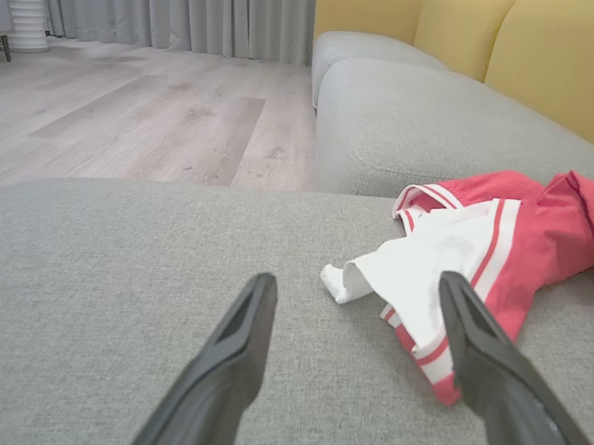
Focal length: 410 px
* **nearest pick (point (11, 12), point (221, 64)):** point (11, 12)
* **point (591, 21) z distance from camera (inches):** 36.2
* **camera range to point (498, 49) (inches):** 55.4
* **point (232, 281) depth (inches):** 10.0
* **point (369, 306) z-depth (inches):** 9.2
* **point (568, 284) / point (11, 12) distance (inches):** 124.3
